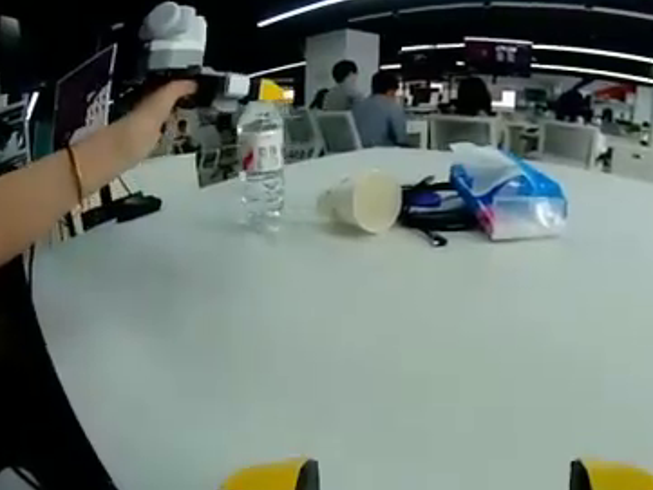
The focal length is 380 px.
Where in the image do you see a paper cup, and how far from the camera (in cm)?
(364, 201), 42.7 cm

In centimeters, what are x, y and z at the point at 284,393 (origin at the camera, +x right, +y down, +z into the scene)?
(-2.7, 8.2, 20.7)

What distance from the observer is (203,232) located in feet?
1.748

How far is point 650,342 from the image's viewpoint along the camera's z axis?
0.193 metres

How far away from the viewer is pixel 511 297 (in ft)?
0.912

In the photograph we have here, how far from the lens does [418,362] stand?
0.717 ft

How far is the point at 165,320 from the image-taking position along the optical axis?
0.997ft

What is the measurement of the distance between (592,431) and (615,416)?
0.020m

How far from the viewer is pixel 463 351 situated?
0.223m

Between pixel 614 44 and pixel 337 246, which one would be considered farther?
pixel 614 44

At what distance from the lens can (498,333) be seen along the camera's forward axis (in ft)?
0.772

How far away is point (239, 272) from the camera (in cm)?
38.1

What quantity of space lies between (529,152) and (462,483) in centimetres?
304.7

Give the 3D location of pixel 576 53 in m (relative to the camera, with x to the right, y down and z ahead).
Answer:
(3.610, -3.233, 4.573)

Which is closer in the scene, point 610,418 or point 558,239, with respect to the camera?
point 610,418

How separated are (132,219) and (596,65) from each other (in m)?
6.475

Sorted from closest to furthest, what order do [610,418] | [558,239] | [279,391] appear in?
[610,418]
[279,391]
[558,239]

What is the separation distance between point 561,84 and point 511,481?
257.97 inches
